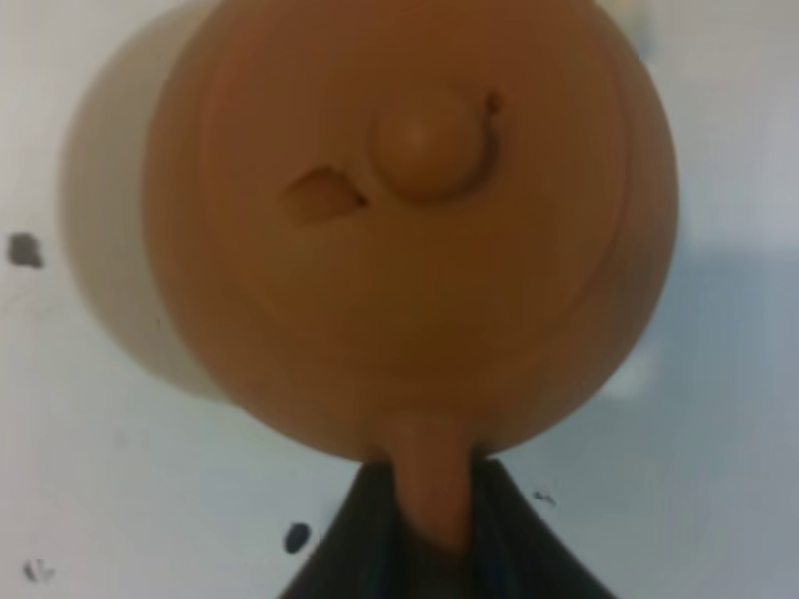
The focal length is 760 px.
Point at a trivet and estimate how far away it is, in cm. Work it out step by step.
Position in the image: (106, 262)
Opposite edges: (135, 34), (145, 367)
Span in the image = √((145 − 135)² + (367 − 34)²) = 333 px
Actual span ≈ 8.6 cm
Distance from the camera = focal length × actual span ÷ span in the image = 760 × 8.6 ÷ 333 = 19.6 cm
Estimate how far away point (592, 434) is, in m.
0.227
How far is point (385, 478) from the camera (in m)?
0.108
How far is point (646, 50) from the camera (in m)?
0.215
